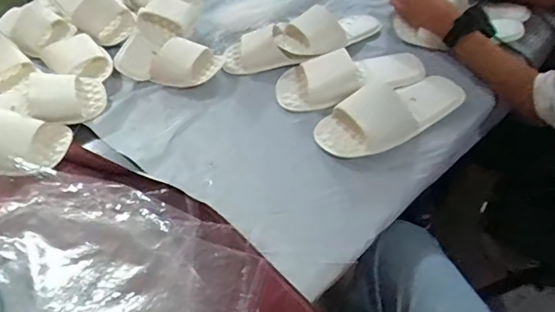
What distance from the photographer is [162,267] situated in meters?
0.574

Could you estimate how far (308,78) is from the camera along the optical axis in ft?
2.503

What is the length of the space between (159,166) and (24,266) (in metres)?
0.226

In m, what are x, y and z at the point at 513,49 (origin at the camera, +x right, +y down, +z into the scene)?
(0.429, -0.192, 0.798)

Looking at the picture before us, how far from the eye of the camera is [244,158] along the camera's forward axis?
0.702 meters

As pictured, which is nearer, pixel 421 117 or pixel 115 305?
pixel 115 305

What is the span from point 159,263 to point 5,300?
0.634ft

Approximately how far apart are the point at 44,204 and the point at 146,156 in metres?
0.160

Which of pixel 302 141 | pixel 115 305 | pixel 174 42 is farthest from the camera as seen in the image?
pixel 174 42

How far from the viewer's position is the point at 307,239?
0.615m

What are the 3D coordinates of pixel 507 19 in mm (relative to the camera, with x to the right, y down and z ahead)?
(439, -261, 841)

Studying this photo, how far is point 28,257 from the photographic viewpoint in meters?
0.587

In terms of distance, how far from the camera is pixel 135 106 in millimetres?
751

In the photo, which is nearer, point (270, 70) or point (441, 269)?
point (441, 269)

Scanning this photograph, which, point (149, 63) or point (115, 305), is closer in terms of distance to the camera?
point (115, 305)

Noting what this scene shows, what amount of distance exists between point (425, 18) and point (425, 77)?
0.518 feet

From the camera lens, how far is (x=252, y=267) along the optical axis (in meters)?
0.584

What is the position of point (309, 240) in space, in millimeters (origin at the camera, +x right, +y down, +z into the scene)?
(44, 118, 614)

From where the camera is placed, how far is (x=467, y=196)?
0.880 metres

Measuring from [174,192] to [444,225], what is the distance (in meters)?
0.575

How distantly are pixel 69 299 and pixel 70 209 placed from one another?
13.6cm

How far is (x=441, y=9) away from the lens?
2.740 feet

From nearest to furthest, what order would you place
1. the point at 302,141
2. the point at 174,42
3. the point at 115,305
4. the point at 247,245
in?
the point at 115,305, the point at 247,245, the point at 302,141, the point at 174,42
